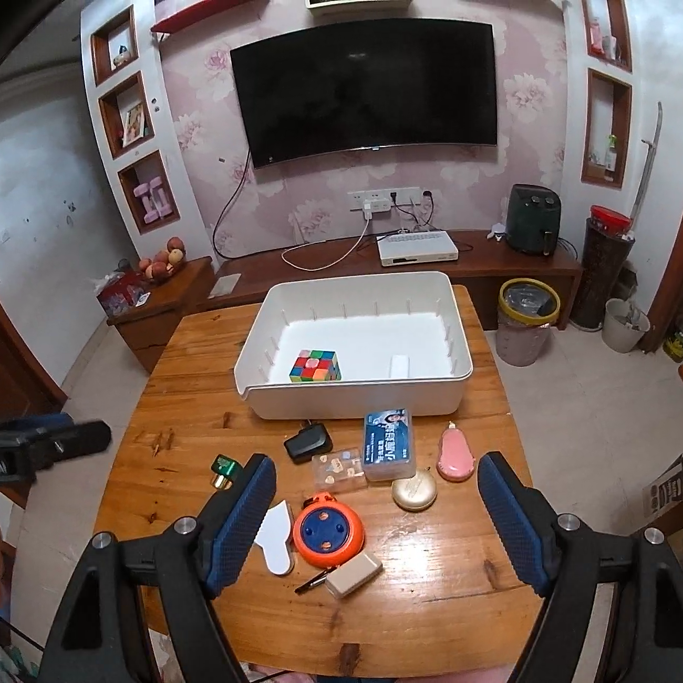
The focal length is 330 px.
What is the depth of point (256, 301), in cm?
126.9
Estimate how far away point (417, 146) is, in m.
1.15
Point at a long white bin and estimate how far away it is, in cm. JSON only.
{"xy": [368, 319], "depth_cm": 58.3}
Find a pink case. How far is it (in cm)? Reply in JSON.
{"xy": [456, 463], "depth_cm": 36.6}
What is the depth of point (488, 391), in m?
0.45
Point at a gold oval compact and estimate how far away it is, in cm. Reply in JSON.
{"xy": [415, 494], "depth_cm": 34.4}
